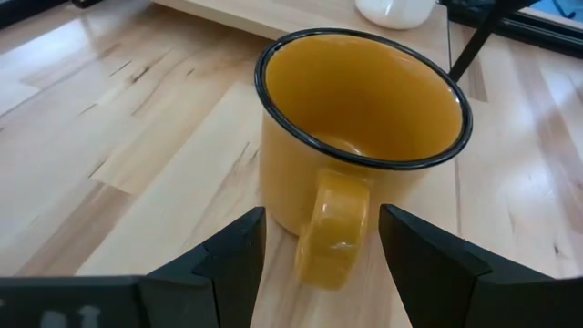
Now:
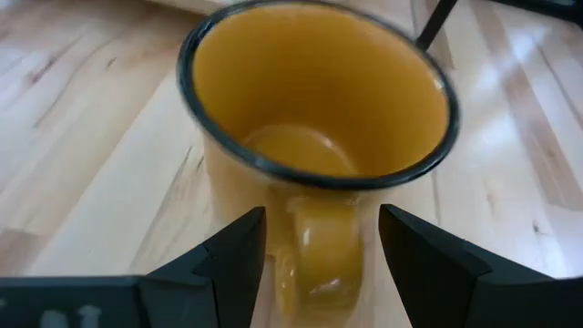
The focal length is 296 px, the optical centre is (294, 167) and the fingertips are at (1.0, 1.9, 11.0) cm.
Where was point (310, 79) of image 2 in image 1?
[352, 95]
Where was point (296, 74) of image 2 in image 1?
[341, 89]
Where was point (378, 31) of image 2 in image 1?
[408, 58]
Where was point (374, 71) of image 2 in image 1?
[406, 91]
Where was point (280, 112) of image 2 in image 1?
[324, 120]
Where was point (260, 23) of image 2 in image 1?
[318, 46]
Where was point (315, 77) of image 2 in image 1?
[357, 93]
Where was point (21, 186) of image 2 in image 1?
[120, 156]
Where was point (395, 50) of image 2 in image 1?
[422, 73]
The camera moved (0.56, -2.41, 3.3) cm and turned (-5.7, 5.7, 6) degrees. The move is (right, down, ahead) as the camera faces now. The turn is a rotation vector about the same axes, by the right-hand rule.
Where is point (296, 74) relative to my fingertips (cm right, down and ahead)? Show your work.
Match in image 1: (341, 89)
Lens distortion: small
Without the rotation = (341, 89) rotated by (5.7, -5.7, -6) degrees = (302, 54)
Shift in y = 54 − 74 = -20 px
Pixels from centre = 54 − 167 = -113 px
Depth = (focal length × move down − pixels from centre × move ahead) / shift = (296 × (-2.41) − (-113) × 3.3) / (-20) = (-713.36 − (-372.9)) / (-20) = -340.46 / (-20) = 17.0 cm
Right of the camera = (x − centre x) × depth / focal length = (296 − 294) × 17.0 / 296 = 0.1 cm
Down from the camera = (y − centre y) × depth / focal length = (74 − 167) × 17.0 / 296 = -5.3 cm
Offset = (right, down, depth) − fingertips = (0.1, -5.3, 17.0) − (1.0, 1.9, 11.0) = (-0.9, -7.2, 6.0) cm
Is that point where the fingertips would close? no
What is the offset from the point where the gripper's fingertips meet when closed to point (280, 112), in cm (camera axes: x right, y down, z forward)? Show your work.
Match in image 1: (324, 120)
Lens distortion: small
Without the rotation = (324, 120) rotated by (5.7, -5.7, -6) degrees = (288, 88)
Shift in y = 88 − 112 = -24 px
Pixels from centre = 88 − 167 = -79 px
Depth = (focal length × move down − pixels from centre × move ahead) / shift = (296 × (-2.41) − (-79) × 3.3) / (-24) = (-713.36 − (-260.7)) / (-24) = -452.66 / (-24) = 18.9 cm
Right of the camera = (x − centre x) × depth / focal length = (280 − 294) × 18.9 / 296 = -0.9 cm
Down from the camera = (y − centre y) × depth / focal length = (112 − 167) × 18.9 / 296 = -3.5 cm
Offset = (right, down, depth) − fingertips = (-0.9, -3.5, 18.9) − (1.0, 1.9, 11.0) = (-1.9, -5.4, 7.9) cm
Is that point where the fingertips would close? no
